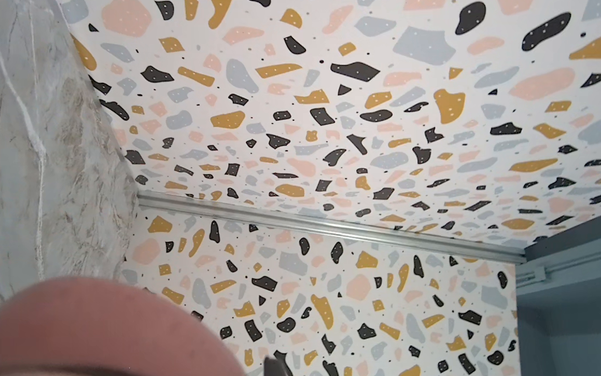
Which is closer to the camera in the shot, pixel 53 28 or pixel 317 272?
pixel 53 28

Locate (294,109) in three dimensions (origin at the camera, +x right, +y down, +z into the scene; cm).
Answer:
(-1.2, -10.9, 53.5)

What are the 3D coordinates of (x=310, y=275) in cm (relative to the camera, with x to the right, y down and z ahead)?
(1.7, 19.4, 88.0)

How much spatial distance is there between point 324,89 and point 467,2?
0.184m

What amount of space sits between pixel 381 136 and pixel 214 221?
45.6 centimetres

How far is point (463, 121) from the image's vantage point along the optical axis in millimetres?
551

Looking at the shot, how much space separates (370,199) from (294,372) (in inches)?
15.29

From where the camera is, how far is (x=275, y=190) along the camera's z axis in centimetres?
78.3

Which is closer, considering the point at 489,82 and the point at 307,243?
the point at 489,82

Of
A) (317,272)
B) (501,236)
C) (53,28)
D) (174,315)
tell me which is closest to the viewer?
(174,315)

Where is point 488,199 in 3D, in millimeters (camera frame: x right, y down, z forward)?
(364, 19, 774)

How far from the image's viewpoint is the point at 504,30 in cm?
40.7

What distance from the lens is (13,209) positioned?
0.316 metres

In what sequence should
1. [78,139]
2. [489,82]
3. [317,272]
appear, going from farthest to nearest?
[317,272]
[489,82]
[78,139]

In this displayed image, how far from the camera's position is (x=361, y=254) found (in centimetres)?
92.5

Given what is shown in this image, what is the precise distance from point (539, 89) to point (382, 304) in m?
0.570

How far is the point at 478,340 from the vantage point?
0.943m

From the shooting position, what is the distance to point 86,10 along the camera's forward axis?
0.379 m

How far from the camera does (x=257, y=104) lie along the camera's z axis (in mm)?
527

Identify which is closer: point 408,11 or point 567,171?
point 408,11

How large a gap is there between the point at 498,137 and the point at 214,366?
2.002 feet

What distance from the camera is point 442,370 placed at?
90.0 centimetres

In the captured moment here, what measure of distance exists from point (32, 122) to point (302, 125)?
0.363 m
